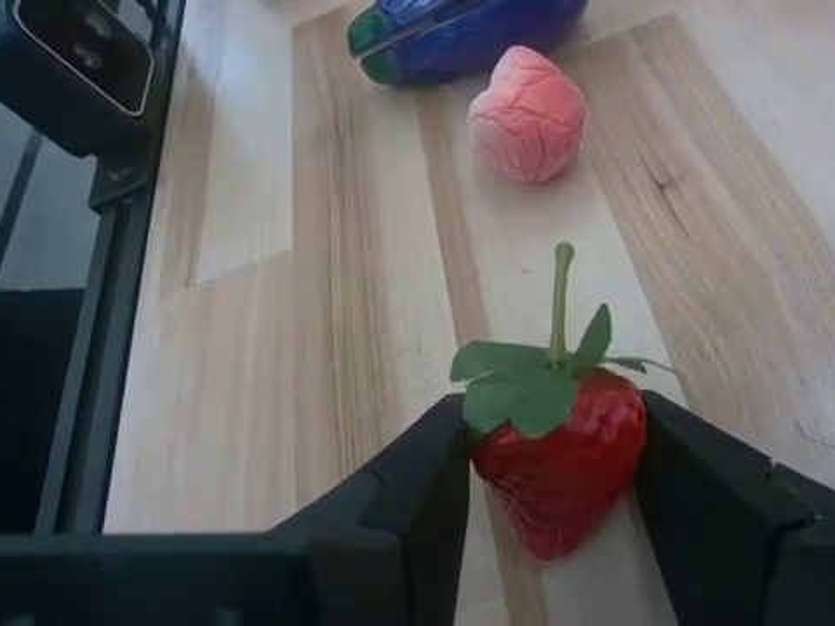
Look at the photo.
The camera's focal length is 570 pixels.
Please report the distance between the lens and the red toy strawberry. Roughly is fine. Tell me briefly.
Estimated at 0.09 m.
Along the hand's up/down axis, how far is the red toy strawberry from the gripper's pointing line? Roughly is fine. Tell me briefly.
Move 0.01 m up.
